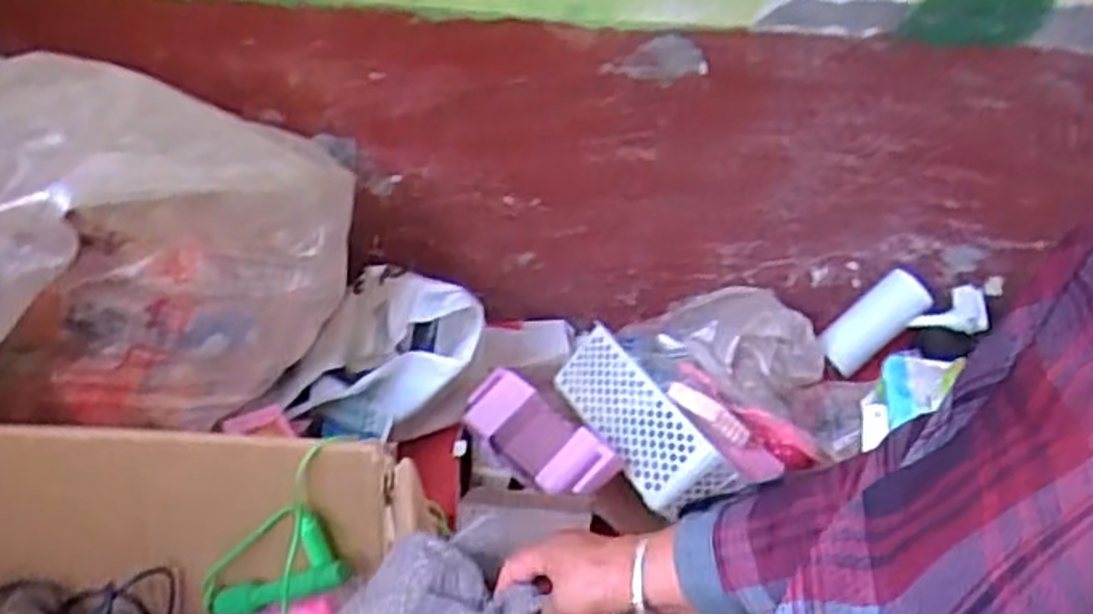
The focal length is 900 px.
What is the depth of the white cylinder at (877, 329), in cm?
139.3
